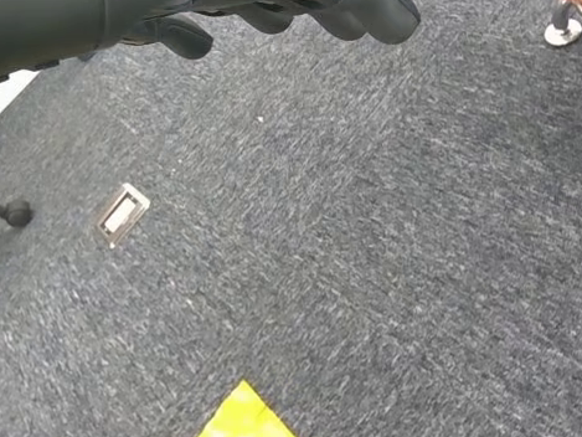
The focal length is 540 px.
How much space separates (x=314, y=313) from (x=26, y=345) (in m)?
0.583

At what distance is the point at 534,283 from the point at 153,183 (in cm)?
67.6

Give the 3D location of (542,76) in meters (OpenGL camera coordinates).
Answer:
(0.328, 0.186, -0.696)

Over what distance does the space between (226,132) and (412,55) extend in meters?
0.347

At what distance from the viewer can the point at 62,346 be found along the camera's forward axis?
0.903 m

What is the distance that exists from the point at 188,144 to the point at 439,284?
56.3 centimetres

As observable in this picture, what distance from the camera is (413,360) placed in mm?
603

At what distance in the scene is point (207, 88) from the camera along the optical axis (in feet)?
3.468

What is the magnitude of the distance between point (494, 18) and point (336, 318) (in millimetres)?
498

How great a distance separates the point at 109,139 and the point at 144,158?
15.6 cm

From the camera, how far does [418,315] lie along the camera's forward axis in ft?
2.047

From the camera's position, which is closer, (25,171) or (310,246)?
(310,246)

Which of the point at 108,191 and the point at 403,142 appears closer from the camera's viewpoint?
the point at 403,142

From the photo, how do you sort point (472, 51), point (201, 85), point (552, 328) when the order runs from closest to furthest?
1. point (552, 328)
2. point (472, 51)
3. point (201, 85)

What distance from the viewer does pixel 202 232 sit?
2.834 ft

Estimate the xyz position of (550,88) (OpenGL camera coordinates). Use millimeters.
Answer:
(330, 166, -681)

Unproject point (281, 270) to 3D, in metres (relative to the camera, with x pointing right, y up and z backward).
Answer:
(-0.015, -0.071, -0.750)

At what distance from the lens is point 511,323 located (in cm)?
57.3

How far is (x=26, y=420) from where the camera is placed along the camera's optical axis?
34.12 inches

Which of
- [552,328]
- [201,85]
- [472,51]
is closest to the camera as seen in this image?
[552,328]

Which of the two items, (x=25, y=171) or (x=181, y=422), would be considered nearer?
(x=181, y=422)

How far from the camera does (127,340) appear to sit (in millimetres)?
834

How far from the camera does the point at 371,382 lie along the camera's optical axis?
0.614 m
